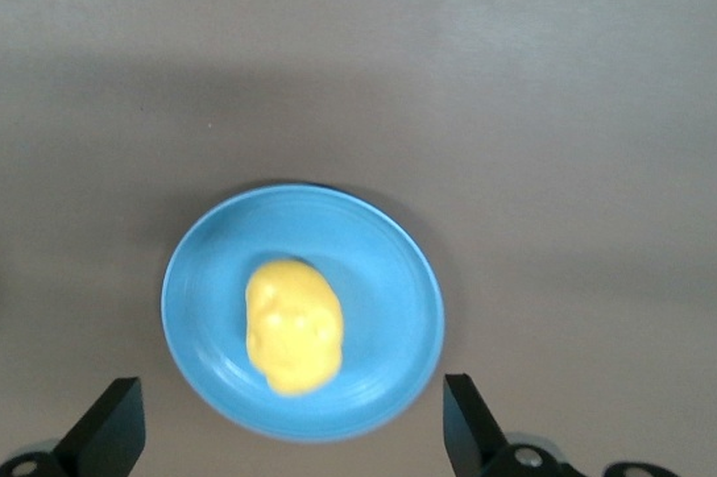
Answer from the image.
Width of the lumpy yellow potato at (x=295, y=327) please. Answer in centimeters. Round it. Approximately 6cm.
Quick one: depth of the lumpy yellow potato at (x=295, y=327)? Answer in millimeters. 324mm.
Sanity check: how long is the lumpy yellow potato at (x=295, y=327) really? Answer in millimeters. Probably 91mm.
